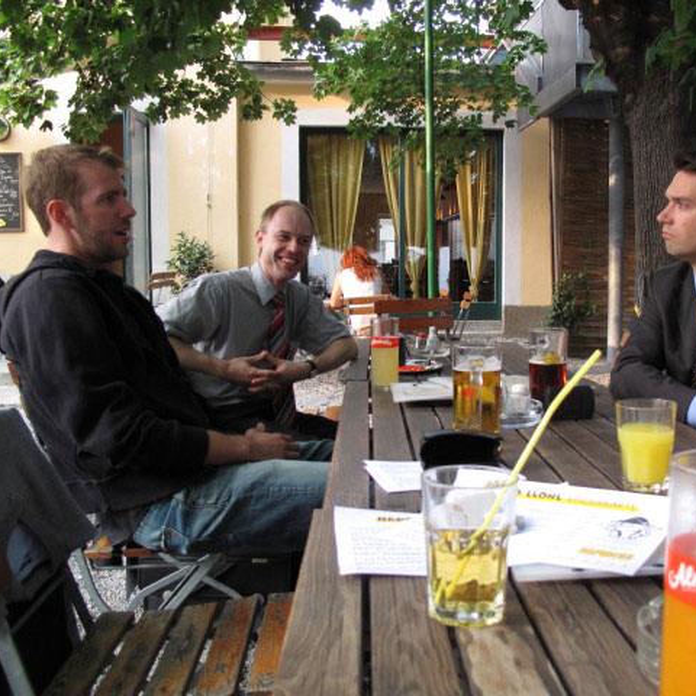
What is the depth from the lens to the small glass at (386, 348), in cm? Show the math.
Opposite edges: (384, 316), (384, 387)
Physical span across the view ≈ 25.9 cm
Span in the image = 387 - 316 = 71 px
Focal length ≈ 750 px
Distance from the camera = focal length * physical span / span in the image = 750 * 25.9 / 71 = 273.6 cm
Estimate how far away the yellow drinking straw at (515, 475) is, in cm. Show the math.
Opposite edges: (594, 352), (438, 599)
Physical span across the view ≈ 36.5 cm
Span in the image = sqrt((594 - 438)^2 + (599 - 352)^2) = 292 px
Distance from the camera = focal length * physical span / span in the image = 750 * 36.5 / 292 = 93.8 cm
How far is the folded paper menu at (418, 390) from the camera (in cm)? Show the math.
Opposite edges: (390, 391), (453, 388)
Physical span across the view ≈ 21.2 cm
Span in the image = sqrt((453 - 390)^2 + (391 - 388)^2) = 63 px
Distance from the camera = focal length * physical span / span in the image = 750 * 21.2 / 63 = 252.4 cm
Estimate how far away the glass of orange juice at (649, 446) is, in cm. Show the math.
Opposite edges: (645, 399), (645, 493)
Physical span across the view ≈ 18.7 cm
Span in the image = 493 - 399 = 94 px
Distance from the camera = focal length * physical span / span in the image = 750 * 18.7 / 94 = 149.2 cm
